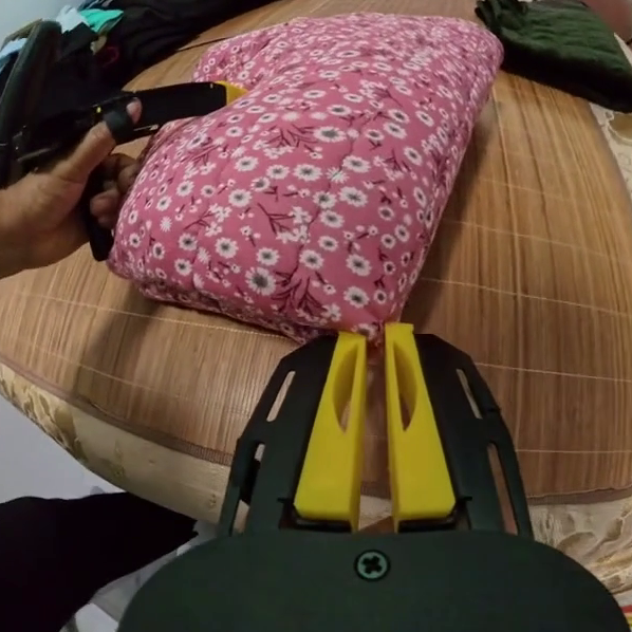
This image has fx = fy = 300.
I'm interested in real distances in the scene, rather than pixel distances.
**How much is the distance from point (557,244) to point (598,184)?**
Approximately 5.2 inches.

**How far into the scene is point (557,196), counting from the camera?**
Approximately 9.1 inches.

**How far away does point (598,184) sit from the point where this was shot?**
Approximately 8.8 inches.

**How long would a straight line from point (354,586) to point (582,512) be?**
Approximately 9.4 inches.

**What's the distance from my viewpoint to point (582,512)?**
Approximately 5.1 inches.

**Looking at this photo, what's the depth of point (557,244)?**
Approximately 8.5 inches.

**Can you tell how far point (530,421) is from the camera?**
Approximately 7.0 inches.

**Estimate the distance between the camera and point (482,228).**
Approximately 9.3 inches.

